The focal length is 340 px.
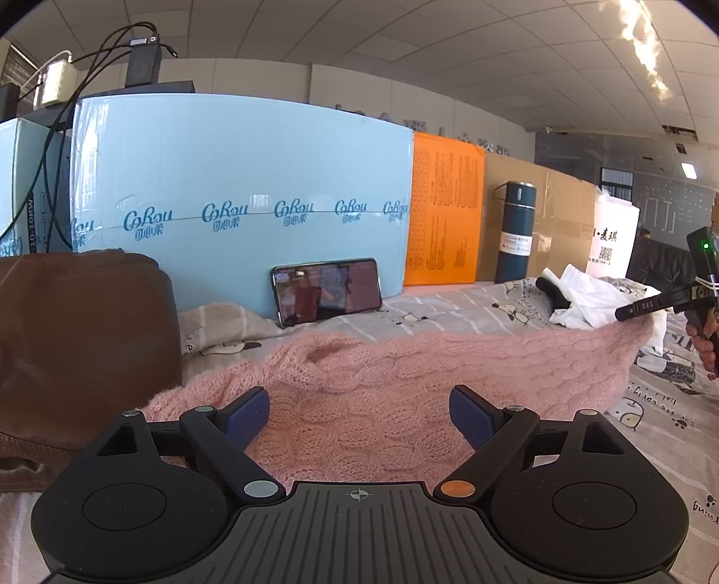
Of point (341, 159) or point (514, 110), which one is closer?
point (341, 159)

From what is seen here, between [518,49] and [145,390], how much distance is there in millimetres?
3833

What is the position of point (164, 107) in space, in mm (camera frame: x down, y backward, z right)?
(-205, -251, -199)

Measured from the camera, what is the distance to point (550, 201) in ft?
2.211

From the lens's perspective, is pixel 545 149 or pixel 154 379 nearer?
pixel 154 379

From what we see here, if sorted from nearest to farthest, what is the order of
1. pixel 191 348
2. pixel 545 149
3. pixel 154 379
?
pixel 154 379 < pixel 191 348 < pixel 545 149

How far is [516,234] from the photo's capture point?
594mm

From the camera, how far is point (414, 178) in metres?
0.558

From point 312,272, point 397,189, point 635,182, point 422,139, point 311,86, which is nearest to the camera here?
point 312,272

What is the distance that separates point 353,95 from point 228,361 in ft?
14.588

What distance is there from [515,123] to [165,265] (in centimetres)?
654.2

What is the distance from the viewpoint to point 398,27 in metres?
2.342

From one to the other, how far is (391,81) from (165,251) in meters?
4.753

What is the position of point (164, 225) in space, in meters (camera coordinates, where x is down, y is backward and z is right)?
(-0.086, -0.294, -0.202)

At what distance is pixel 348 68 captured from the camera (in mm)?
3523

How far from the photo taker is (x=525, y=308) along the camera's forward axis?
452 mm

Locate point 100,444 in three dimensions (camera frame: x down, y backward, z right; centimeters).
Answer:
(3.7, -6.5, -7.1)

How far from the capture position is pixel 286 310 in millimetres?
393

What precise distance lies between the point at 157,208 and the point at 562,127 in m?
6.446

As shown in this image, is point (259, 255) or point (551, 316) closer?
point (259, 255)

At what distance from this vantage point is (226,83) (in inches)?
119.73

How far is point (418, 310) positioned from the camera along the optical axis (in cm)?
46.9

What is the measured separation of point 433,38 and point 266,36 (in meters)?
1.705
